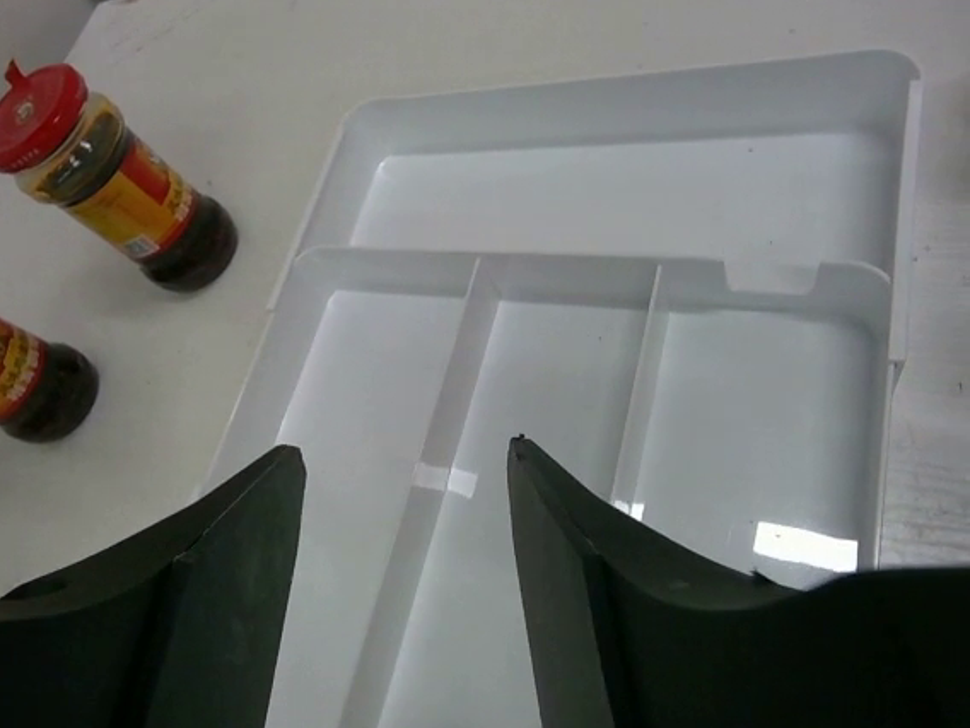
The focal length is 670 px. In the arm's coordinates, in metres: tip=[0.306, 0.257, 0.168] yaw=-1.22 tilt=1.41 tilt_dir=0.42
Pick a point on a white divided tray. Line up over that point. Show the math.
White divided tray: pixel (641, 274)
Going straight down, the gripper lands at: (568, 582)
Gap right in the image ≈ 0.052 m
Gap up in the image ≈ 0.113 m
Image right, in the arm's axes = (cos(yaw), sin(yaw)) = (cos(-1.22), sin(-1.22)) = (0.344, -0.939)
Image up, in the arm's axes = (-sin(yaw), cos(yaw)) = (0.939, 0.344)
Move = gap right * image right + gap up * image up = 0.052 * (0.344, -0.939) + 0.113 * (0.939, 0.344) = (0.124, -0.010) m
Target = tip + move = (0.306, 0.257) + (0.124, -0.010) = (0.430, 0.247) m
Distance to move = sqrt(0.124^2 + (-0.010)^2) = 0.124 m
Lined up already (within 0.02 m)? 0.124 >= 0.02, so no
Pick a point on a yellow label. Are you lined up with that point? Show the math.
Yellow label: pixel (140, 211)
Going straight down, the gripper lands at: (568, 582)
Gap right in the image ≈ -0.198 m
Gap up in the image ≈ 0.208 m
Image right, in the arm's axes = (cos(yaw), sin(yaw)) = (cos(-1.22), sin(-1.22)) = (0.344, -0.939)
Image up, in the arm's axes = (-sin(yaw), cos(yaw)) = (0.939, 0.344)
Move = gap right * image right + gap up * image up = -0.198 * (0.344, -0.939) + 0.208 * (0.939, 0.344) = (0.127, 0.257) m
Target = tip + move = (0.306, 0.257) + (0.127, 0.257) = (0.433, 0.514) m
Distance to move = sqrt(0.127^2 + 0.257^2) = 0.287 m
Lined up (within 0.02 m)? 0.287 >= 0.02, so no
